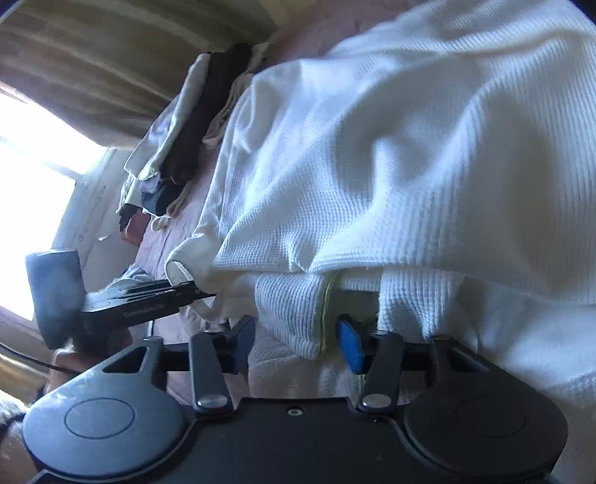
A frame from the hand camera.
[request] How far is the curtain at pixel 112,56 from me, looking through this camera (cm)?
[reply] It's about 75 cm away.
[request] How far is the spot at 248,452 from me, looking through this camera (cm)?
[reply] It's about 4 cm away.
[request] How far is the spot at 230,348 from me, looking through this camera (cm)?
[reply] It's about 9 cm away.
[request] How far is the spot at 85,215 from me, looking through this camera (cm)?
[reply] It's about 90 cm away.
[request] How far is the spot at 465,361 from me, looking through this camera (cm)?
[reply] It's about 7 cm away.
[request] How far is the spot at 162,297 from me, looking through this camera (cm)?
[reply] It's about 18 cm away.
